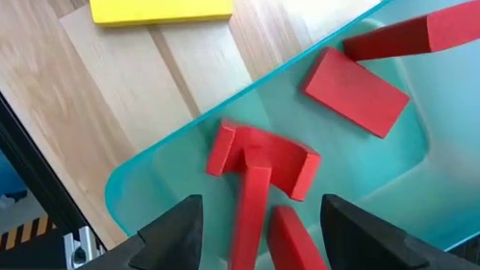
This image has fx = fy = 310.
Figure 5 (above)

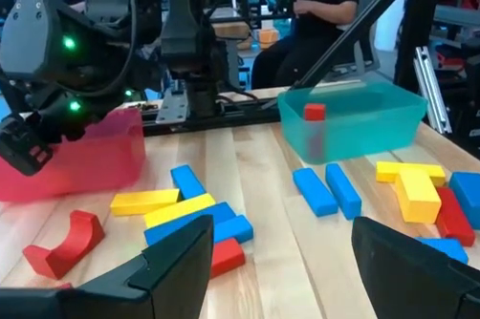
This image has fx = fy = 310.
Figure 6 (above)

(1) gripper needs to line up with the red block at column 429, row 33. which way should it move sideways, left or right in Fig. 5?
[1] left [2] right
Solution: 2
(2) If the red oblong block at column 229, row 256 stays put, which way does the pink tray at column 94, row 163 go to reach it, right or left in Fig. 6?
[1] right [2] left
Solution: 1
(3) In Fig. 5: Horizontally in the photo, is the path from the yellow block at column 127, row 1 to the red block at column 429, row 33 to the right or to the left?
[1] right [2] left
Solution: 1
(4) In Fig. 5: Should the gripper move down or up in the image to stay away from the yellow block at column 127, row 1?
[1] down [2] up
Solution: 1
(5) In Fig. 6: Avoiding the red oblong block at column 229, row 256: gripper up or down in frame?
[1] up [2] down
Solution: 1
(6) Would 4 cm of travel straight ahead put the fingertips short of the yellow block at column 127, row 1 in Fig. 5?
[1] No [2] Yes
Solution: 2
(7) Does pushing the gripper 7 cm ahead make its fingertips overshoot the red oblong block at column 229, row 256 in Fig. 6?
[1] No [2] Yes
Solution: 1
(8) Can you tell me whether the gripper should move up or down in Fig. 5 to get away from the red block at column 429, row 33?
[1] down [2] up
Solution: 1
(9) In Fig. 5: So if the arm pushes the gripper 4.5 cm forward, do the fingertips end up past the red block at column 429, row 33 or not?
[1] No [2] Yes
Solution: 2
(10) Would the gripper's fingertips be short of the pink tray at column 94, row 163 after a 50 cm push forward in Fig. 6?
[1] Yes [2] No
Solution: 2
